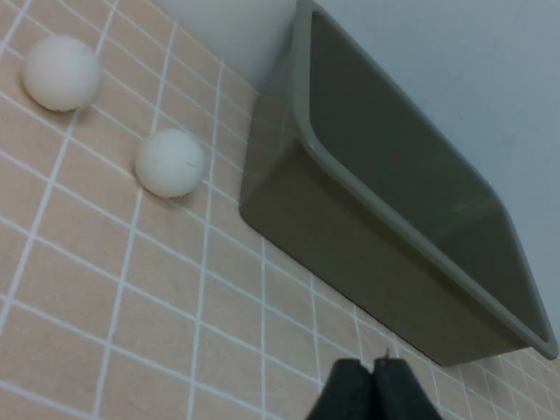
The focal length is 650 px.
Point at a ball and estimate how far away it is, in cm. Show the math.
Location: (62, 70)
Edge pixels: (53, 110), (71, 38)
Apparent size = √((71 − 53)² + (110 − 38)²) = 74 px
True size ≈ 3.9 cm
Distance from the camera = focal length × true size ÷ apparent size = 650 × 3.9 ÷ 74 = 34.3 cm
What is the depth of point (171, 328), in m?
0.332
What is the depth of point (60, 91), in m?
0.338
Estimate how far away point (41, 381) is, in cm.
26.1
